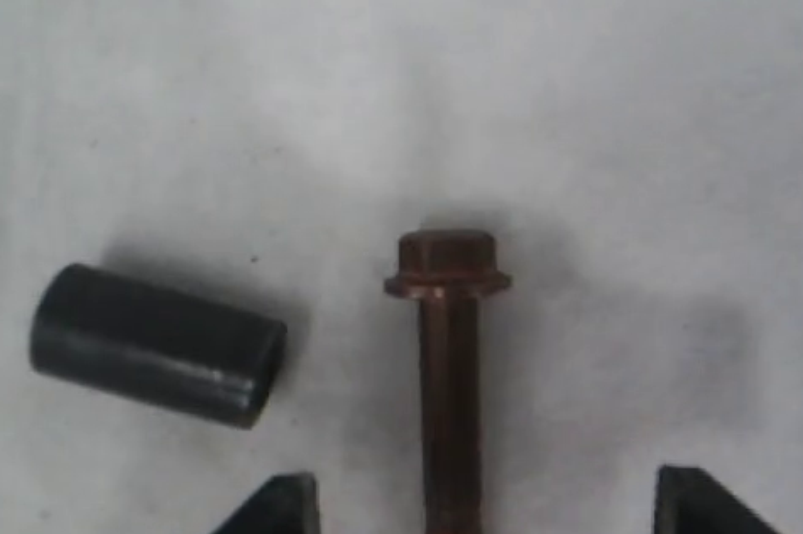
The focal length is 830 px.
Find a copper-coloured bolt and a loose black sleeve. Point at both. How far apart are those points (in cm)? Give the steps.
Copper-coloured bolt: at (447, 453), depth ≈ 13.2 cm
Loose black sleeve: at (158, 345), depth ≈ 12.6 cm
Gap in the image plane ≈ 4.7 cm
Depth gap = 13.2 − 12.6 = 0.6 cm
Straight-line distance = √(gap in the image plane² + depth gap²) = √(4.7² + 0.6²) = 4.7 cm
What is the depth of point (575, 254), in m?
0.140
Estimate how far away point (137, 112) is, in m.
0.134
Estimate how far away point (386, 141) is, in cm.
13.7
